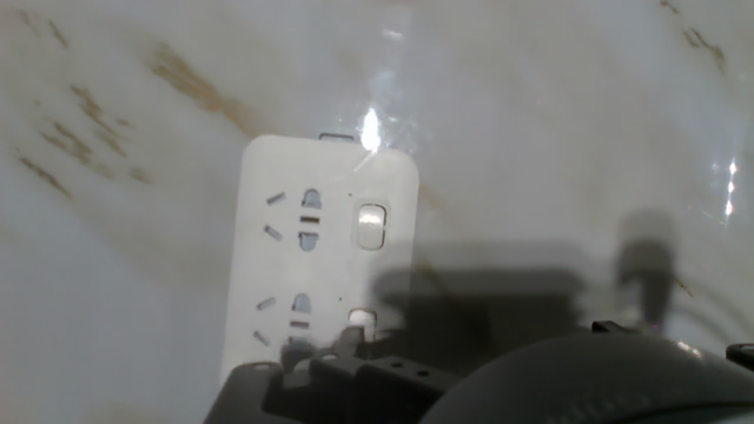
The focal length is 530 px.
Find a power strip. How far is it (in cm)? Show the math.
Location: (325, 216)
Edges: (313, 349), (332, 141)
Span in the image = √((332 − 313)² + (349 − 141)²) = 209 px
Actual span ≈ 8.5 cm
Distance = focal length × actual span / span in the image = 530 × 8.5 / 209 = 21.6 cm
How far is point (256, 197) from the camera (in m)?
0.216
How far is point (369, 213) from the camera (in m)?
0.217
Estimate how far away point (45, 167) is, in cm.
24.3
